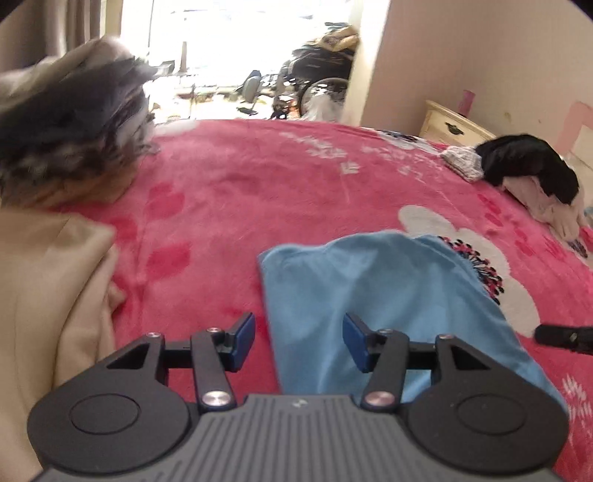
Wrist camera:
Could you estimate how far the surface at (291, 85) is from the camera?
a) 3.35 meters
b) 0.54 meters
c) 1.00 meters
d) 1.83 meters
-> d)
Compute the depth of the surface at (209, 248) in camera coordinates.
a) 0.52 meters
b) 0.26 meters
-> b)
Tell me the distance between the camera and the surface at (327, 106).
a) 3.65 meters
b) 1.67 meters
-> b)
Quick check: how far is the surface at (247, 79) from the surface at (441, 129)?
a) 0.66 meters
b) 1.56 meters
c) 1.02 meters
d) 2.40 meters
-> b)
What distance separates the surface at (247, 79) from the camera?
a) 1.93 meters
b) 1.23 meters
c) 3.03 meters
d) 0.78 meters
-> a)
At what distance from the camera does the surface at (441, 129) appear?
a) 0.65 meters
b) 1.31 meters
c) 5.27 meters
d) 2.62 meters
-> b)
